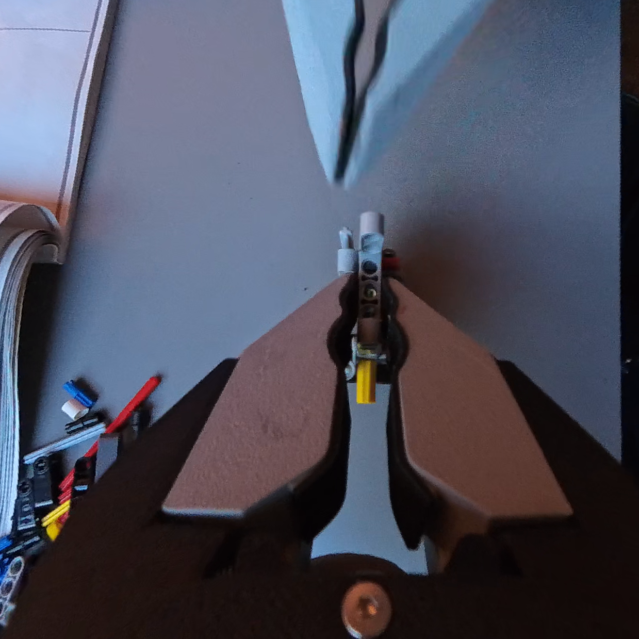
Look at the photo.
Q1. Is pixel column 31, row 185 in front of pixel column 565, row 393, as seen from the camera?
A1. no

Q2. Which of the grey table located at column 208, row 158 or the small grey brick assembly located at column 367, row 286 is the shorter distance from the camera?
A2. the small grey brick assembly

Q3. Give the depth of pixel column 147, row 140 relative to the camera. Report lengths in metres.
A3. ~0.246 m

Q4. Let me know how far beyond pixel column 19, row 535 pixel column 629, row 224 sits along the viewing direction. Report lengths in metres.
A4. ~0.039 m

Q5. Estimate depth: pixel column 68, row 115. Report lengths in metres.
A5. ~0.249 m

